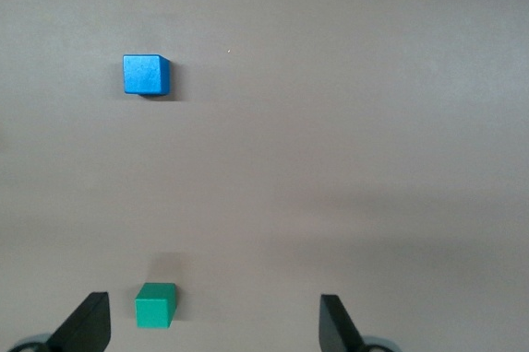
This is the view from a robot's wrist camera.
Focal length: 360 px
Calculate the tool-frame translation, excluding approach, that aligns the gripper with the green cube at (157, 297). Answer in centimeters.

Left 11.3 centimeters, then down 16.8 centimeters

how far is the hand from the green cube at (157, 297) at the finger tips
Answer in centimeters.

40.8 centimeters

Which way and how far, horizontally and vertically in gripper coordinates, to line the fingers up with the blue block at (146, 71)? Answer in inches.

Left 4.3 inches, then up 6.2 inches

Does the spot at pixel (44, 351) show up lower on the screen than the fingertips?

Yes

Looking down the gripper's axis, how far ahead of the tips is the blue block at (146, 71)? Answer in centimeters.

31.7 centimeters

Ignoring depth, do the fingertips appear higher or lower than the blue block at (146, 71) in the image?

Lower

